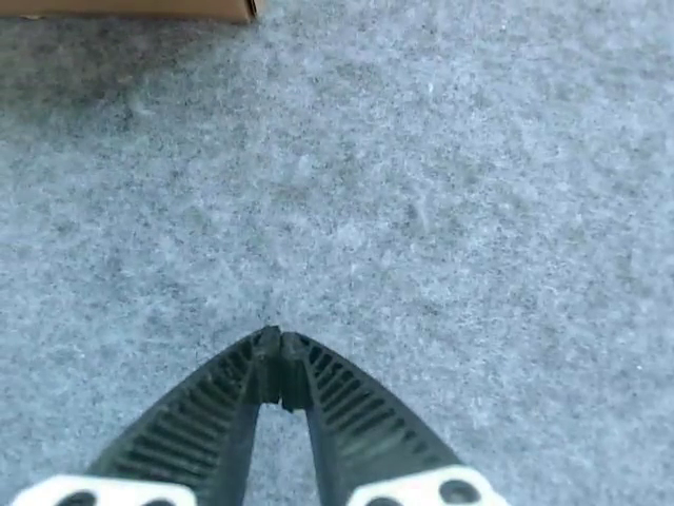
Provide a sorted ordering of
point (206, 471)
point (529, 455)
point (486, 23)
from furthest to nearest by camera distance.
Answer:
point (486, 23) > point (529, 455) > point (206, 471)

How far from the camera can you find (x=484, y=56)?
0.497 ft

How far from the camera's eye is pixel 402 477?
0.078m

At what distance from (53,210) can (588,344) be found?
0.166 m

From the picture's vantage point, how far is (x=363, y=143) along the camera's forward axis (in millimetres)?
149

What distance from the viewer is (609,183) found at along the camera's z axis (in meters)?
0.142

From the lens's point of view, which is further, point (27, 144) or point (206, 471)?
point (27, 144)

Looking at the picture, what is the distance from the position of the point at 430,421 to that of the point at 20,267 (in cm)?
13.3

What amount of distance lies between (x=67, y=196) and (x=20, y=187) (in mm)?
17

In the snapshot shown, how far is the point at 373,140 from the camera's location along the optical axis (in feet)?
0.490

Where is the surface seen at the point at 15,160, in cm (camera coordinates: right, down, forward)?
(-10.8, -3.0, 15.7)

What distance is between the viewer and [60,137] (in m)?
0.157

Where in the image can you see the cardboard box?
(126, 7)

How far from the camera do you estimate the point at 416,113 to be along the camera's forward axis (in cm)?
15.0

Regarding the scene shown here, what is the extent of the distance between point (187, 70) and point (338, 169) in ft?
0.204

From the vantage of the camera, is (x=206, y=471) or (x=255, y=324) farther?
(x=255, y=324)

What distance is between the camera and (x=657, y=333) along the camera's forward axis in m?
0.133

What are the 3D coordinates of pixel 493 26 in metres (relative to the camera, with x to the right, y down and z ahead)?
(0.048, -0.072, 0.153)
